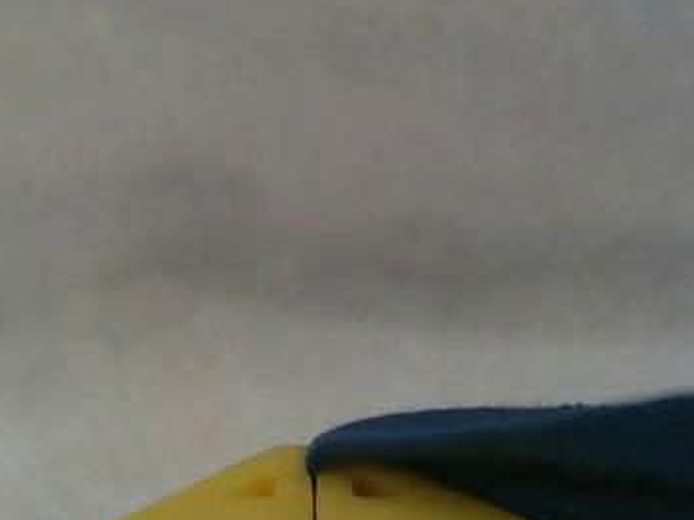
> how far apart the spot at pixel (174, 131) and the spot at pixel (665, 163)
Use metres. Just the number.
0.093
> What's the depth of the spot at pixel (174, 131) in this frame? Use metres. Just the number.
0.130
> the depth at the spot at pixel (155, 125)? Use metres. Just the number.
0.129
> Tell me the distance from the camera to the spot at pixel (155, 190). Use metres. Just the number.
0.130
